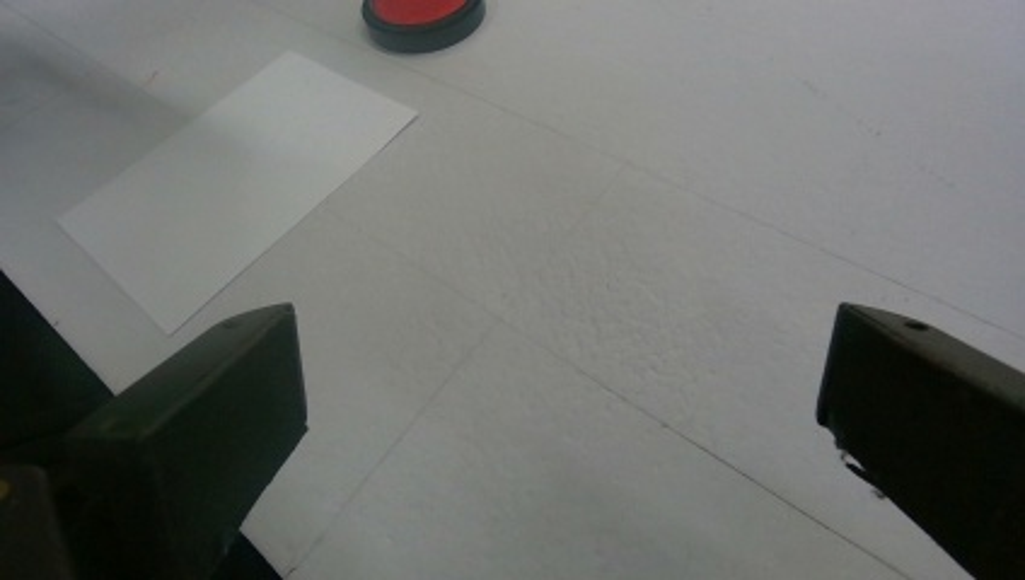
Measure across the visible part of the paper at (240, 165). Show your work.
Actual span ~ 14.5 cm
Endpoints: (114, 278), (340, 78)
Span in the image = sqrt((340 - 114)**2 + (278 - 78)**2) = 302 px
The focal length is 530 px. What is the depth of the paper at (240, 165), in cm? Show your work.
Depth = focal length * actual span / span in the image = 530 * 14.5 / 302 = 25.4 cm
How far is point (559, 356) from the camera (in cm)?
18.7
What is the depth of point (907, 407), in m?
0.074
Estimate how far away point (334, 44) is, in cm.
29.6
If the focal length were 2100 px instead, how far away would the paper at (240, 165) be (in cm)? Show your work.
Depth = focal length * actual span / span in the image = 2100 * 14.5 / 302 = 100.8 cm
